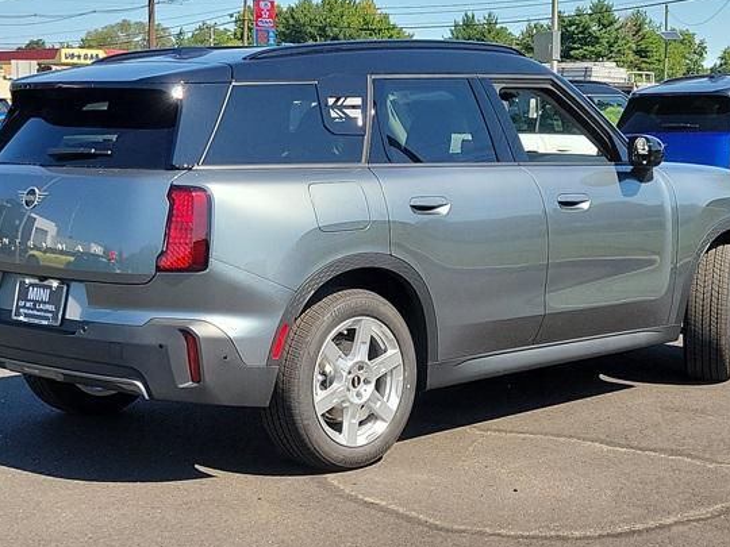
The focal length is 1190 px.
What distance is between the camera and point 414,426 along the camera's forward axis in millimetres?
5957

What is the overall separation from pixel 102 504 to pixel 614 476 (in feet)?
7.08

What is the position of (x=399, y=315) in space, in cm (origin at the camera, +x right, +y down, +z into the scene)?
(15, 19, 527)

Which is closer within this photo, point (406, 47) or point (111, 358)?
point (111, 358)

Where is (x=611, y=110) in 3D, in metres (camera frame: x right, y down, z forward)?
(4.33, -2.87, 20.87)

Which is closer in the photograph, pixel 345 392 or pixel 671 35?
pixel 345 392

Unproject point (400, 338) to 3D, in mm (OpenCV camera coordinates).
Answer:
(158, 286, 5246)

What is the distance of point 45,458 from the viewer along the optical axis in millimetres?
5377

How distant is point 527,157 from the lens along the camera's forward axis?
5.86 m

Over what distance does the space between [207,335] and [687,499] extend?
6.71 feet

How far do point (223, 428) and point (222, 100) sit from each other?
1787 mm

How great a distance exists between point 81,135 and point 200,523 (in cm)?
175

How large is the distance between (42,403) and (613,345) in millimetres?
3061

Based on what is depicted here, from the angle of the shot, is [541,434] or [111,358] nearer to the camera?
[111,358]

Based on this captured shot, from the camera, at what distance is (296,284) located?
481cm

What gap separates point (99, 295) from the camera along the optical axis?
187 inches

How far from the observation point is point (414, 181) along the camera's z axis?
5.31 meters

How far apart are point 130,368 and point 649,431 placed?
8.70 feet

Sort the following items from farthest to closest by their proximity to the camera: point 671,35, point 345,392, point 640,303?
point 671,35 → point 640,303 → point 345,392

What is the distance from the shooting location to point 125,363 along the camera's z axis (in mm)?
4661

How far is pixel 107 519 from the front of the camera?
4533mm

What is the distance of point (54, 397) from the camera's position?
6049 millimetres

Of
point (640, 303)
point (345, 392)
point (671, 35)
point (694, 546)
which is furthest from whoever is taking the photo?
point (671, 35)
